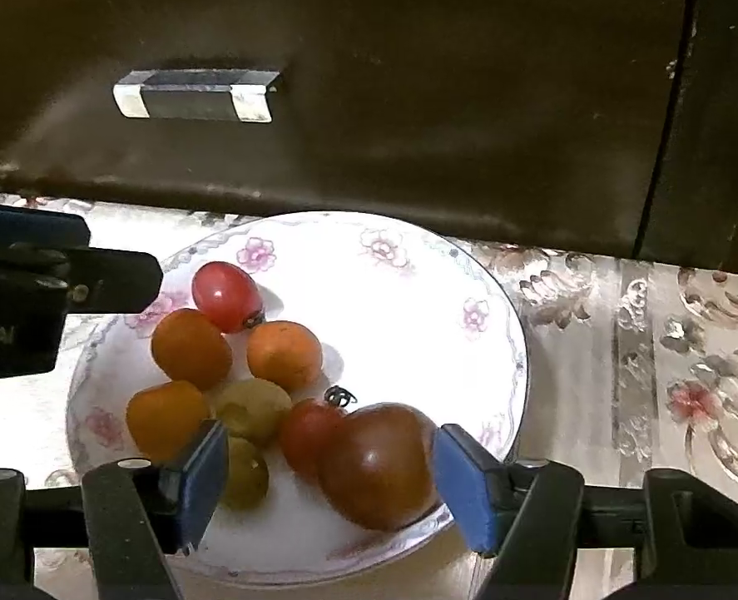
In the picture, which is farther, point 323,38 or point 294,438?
point 323,38

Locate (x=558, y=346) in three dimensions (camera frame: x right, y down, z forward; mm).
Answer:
(85, 21, 266)

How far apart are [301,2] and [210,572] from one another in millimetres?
232

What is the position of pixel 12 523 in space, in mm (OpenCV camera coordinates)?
(-46, 30, 67)

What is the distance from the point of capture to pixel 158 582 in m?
0.06

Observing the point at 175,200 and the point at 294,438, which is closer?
the point at 294,438

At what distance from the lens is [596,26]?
0.22 m

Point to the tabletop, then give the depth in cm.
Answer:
(647, 358), 25.7 cm

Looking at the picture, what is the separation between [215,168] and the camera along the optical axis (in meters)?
0.33

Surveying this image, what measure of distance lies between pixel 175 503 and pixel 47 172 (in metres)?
0.36

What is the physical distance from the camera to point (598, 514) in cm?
8.6

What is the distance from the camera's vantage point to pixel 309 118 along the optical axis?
293 millimetres

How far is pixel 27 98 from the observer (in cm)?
33.1

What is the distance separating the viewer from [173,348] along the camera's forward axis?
9.47 inches

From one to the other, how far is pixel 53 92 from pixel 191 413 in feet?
0.76

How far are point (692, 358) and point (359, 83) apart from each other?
199 mm

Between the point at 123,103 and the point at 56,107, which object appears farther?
the point at 56,107

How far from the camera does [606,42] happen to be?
0.739ft
